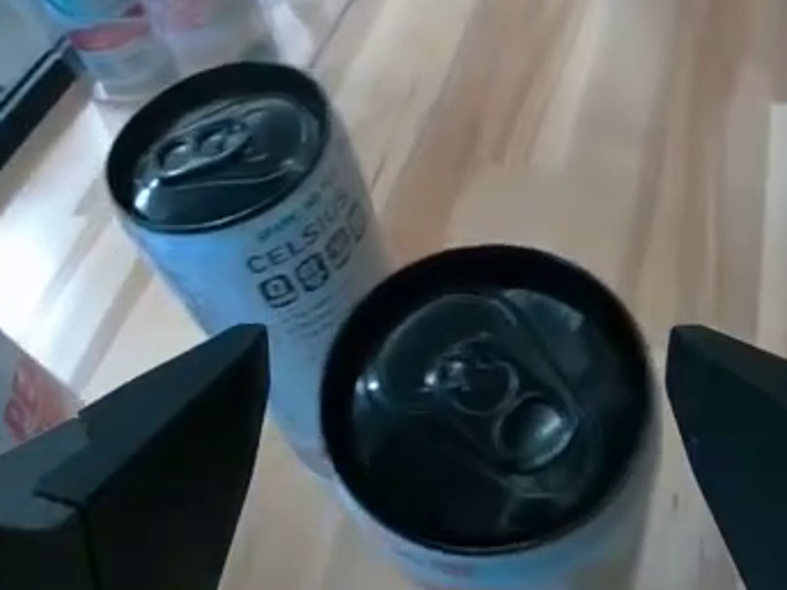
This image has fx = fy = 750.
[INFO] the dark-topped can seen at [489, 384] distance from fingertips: 1cm
